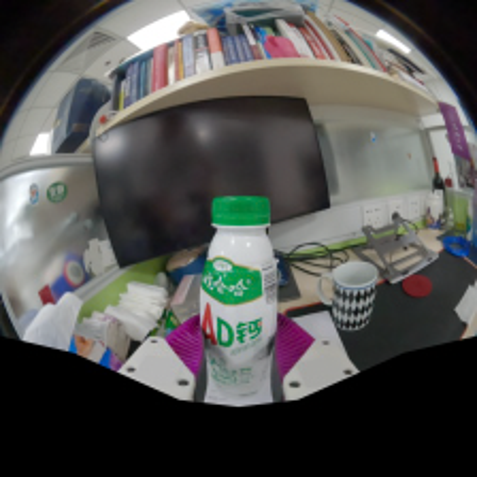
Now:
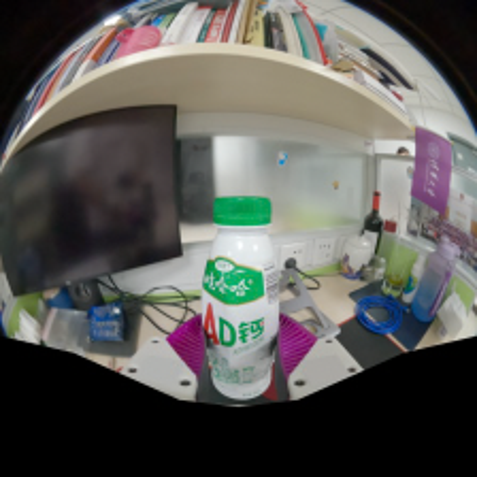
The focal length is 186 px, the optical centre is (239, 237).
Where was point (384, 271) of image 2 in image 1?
[452, 217]
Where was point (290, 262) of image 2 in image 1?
[395, 215]
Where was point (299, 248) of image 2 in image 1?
[398, 204]
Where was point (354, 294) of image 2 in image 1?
[439, 237]
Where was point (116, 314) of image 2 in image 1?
hidden
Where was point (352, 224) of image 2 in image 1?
[425, 186]
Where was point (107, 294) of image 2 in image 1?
hidden
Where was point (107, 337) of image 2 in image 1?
hidden
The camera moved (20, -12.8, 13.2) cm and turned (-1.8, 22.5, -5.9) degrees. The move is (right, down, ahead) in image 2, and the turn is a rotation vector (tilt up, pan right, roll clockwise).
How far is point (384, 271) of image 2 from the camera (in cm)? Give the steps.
In image 1: (452, 217)
Lens distortion: too large to triangulate
Estimated depth ~ 50.7 cm
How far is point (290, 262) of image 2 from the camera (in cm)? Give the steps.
In image 1: (395, 215)
Lens distortion: too large to triangulate
Estimated depth ~ 56.0 cm
